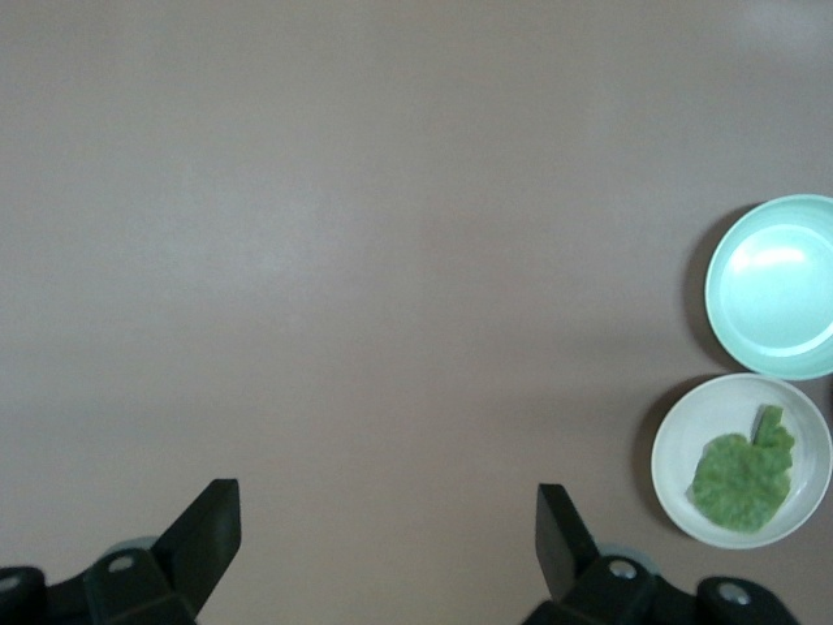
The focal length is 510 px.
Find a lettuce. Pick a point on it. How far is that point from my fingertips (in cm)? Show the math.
Where the fingertips would meet: at (388, 508), depth: about 16.4 cm
Lettuce: at (742, 473), depth: about 56.7 cm
Forward = object depth - fingertip depth = 56.7 - 16.4 = 40.3 cm
Right of the fingertips: about 37.5 cm
Down from the fingertips: about 11.4 cm
Total distance = sqrt(forward^2 + right^2 + down^2) = sqrt(40.3^2 + 37.5^2 + 11.4^2) = 56.2 cm
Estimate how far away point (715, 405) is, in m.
0.568
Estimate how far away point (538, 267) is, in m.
0.565
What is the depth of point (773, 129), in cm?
54.9
